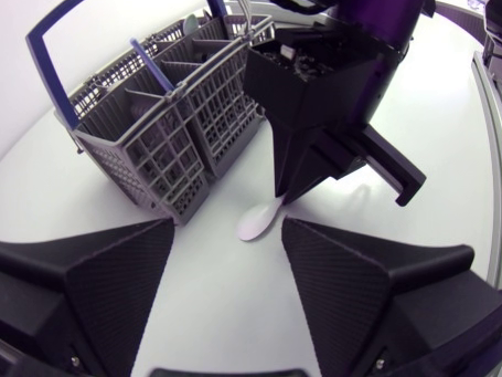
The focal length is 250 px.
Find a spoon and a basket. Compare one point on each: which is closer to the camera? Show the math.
Spoon: pixel (259, 218), depth ≈ 22.1 cm
Basket: pixel (167, 114), depth ≈ 16.9 cm
Compare the depths: 16.9 < 22.1
Answer: basket
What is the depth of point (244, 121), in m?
0.25
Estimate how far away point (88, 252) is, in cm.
5.0
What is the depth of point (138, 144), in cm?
15.7
